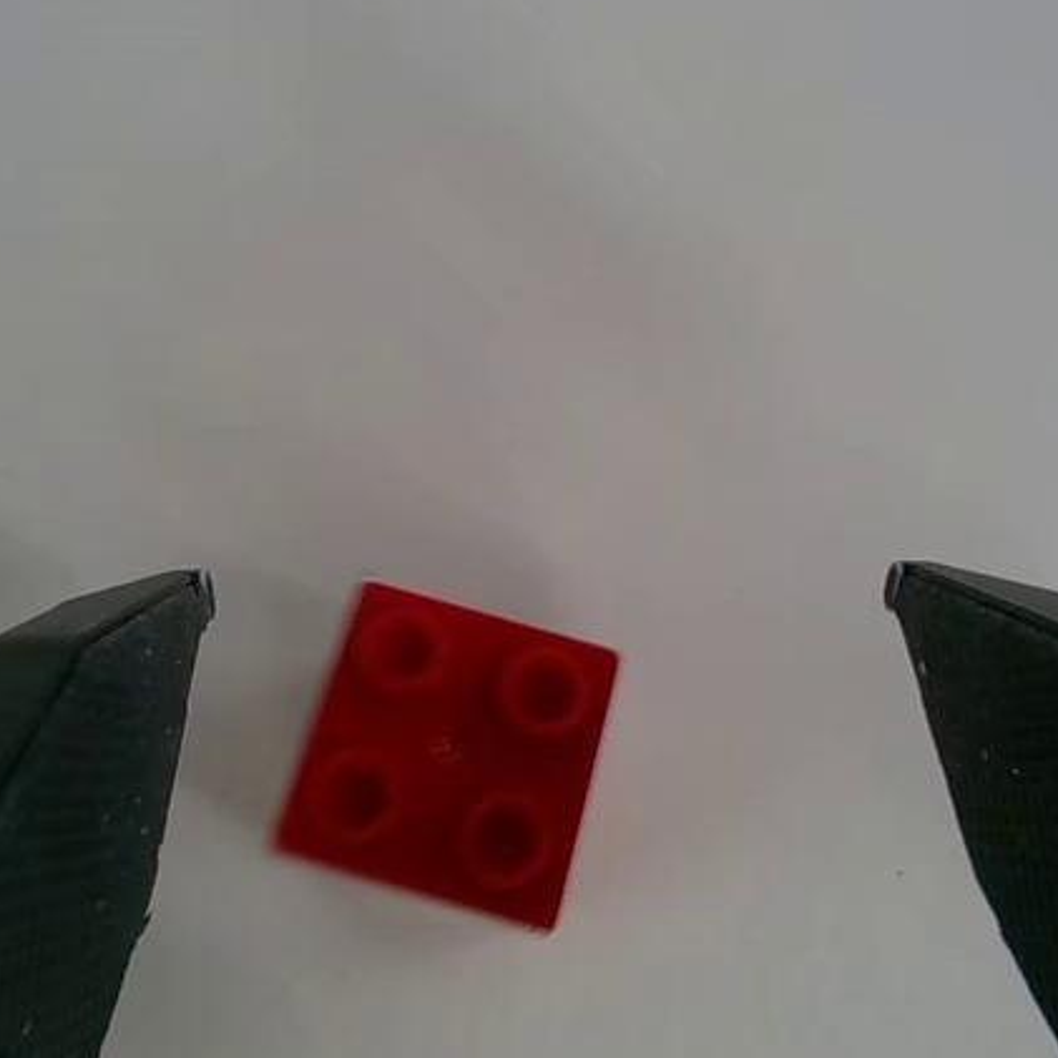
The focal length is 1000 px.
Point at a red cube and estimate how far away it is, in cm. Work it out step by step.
Location: (451, 757)
Edge pixels: (411, 891), (495, 617)
Apparent size = √((495 − 411)² + (891 − 617)²) = 287 px
Actual size ≈ 3.2 cm
Distance from the camera = focal length × actual size / apparent size = 1000 × 3.2 / 287 = 11.1 cm
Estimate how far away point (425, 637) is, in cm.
11.5
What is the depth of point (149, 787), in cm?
8.7
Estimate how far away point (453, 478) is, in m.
0.157
